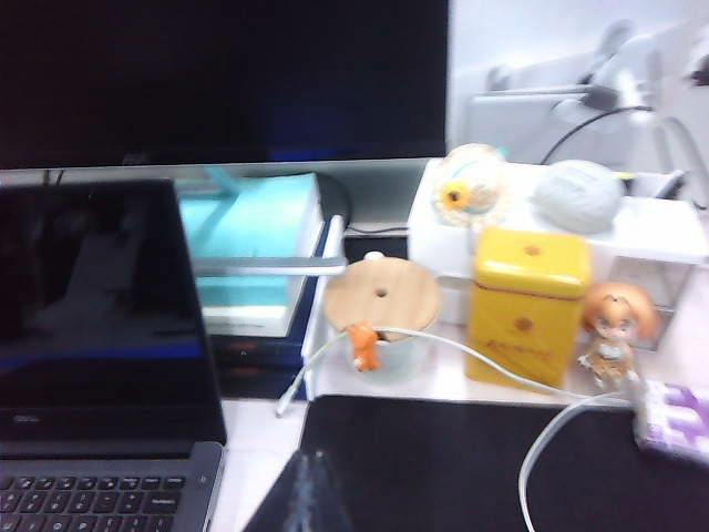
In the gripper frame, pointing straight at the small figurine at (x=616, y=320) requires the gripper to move down.
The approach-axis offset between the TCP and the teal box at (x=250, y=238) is 36 cm.
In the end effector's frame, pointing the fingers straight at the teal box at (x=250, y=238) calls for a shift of 10 cm to the left and 15 cm down.
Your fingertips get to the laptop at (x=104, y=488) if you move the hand 19 cm to the left, 26 cm down and 17 cm forward.
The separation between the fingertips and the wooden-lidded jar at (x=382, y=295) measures 35 cm.
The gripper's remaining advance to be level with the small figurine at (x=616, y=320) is 26 cm.
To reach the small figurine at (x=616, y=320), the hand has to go right.
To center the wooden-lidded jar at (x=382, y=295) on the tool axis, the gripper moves 2 cm to the right and 18 cm down.
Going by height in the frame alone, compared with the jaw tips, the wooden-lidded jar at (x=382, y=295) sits higher.
